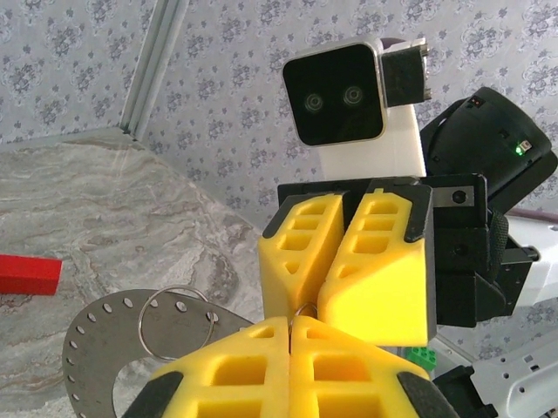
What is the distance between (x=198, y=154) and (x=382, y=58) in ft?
2.276

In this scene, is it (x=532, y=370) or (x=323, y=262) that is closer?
(x=323, y=262)

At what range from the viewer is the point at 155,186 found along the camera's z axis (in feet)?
2.119

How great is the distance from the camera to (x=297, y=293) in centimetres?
9.6

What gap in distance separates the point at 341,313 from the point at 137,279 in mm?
433

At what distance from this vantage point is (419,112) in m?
0.614

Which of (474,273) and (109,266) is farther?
(109,266)

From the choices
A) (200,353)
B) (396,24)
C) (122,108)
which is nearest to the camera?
(200,353)

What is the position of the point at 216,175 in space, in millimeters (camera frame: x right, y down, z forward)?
(-154, -79, 793)

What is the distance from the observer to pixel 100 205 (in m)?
0.538

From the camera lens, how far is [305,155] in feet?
2.326

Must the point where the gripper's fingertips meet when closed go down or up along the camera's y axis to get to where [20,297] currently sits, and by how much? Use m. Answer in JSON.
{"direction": "down", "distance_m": 0.061}

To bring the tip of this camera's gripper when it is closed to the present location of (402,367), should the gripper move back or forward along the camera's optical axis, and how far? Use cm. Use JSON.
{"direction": "back", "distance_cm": 2.9}

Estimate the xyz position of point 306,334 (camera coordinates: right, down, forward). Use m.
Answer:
(0.005, 0.029, 0.079)

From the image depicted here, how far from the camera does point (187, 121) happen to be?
77.3 cm

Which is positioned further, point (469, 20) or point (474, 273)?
point (469, 20)

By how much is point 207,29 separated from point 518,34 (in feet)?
1.822

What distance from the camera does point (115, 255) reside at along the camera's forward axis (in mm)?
476

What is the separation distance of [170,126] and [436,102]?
1.853 feet

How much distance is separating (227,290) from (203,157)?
0.370m

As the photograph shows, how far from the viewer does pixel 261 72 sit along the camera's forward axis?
0.683 m

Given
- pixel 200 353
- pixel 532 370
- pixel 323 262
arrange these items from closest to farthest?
pixel 200 353 → pixel 323 262 → pixel 532 370

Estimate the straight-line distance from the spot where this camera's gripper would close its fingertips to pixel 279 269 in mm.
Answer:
22

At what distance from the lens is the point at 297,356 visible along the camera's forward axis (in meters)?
0.069

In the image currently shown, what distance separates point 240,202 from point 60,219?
38.4 centimetres

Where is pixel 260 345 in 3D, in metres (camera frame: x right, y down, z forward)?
(-0.005, 0.029, 0.074)

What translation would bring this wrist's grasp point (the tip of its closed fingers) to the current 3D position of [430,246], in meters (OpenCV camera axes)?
(0.047, -0.023, 0.020)
